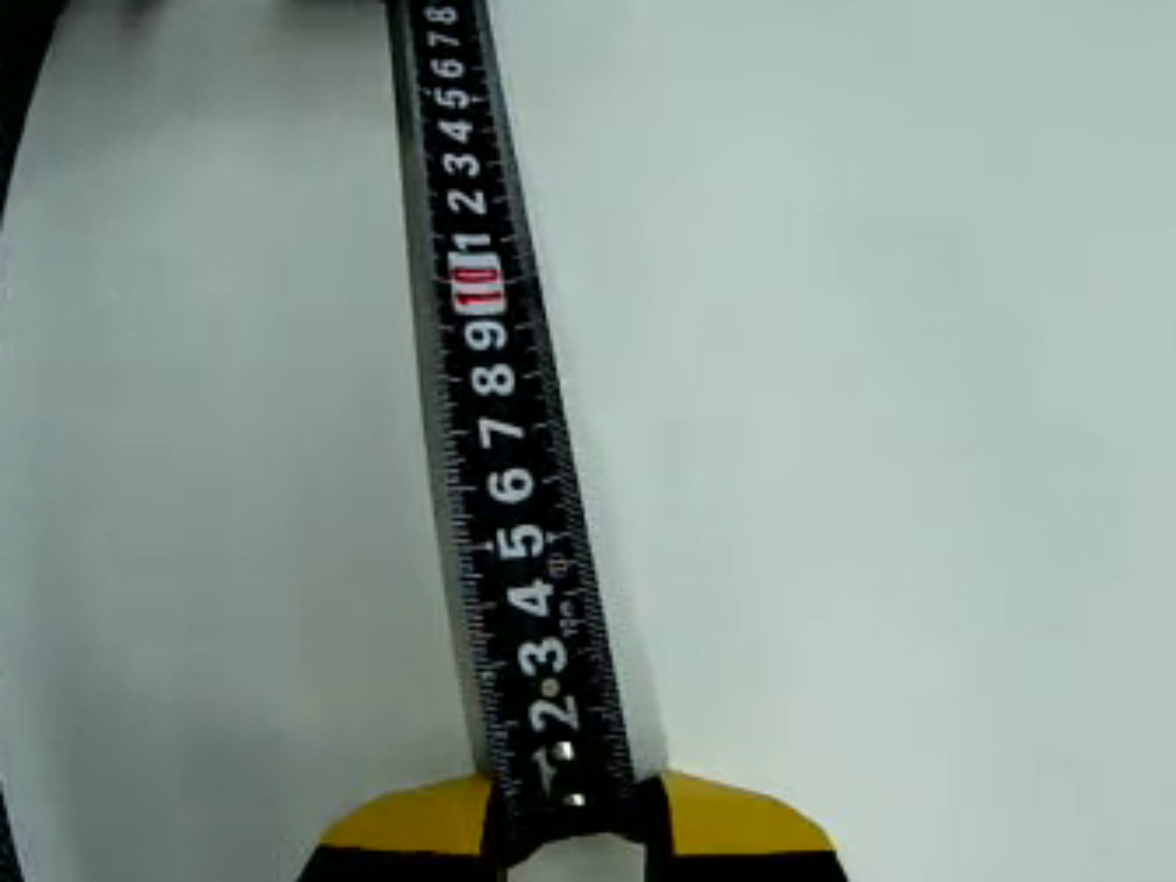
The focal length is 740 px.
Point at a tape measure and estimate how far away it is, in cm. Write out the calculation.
Pixel: (512, 519)
Edge pixels: (430, 422), (557, 397)
Size in pixels = sqrt((557 - 430)^2 + (422 - 397)^2) = 129 px
Physical size ≈ 2.2 cm
Depth = focal length * physical size / size in pixels = 740 * 2.2 / 129 = 12.6 cm
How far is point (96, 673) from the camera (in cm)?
12.6
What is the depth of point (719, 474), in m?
0.140
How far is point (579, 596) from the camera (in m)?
0.116
